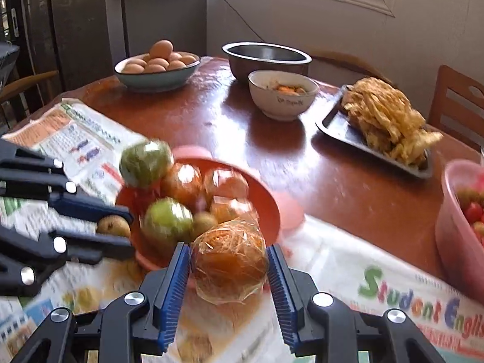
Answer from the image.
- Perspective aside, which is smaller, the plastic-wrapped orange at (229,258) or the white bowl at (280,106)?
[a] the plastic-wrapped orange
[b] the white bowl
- [a] the plastic-wrapped orange
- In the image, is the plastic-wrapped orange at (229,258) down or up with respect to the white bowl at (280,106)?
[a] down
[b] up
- [a] down
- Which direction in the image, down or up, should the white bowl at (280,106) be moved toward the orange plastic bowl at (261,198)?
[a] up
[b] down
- [b] down
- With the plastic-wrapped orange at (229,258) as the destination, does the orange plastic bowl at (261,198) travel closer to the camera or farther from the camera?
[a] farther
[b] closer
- [b] closer
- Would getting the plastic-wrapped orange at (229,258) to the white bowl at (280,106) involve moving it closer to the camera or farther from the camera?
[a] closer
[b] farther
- [b] farther
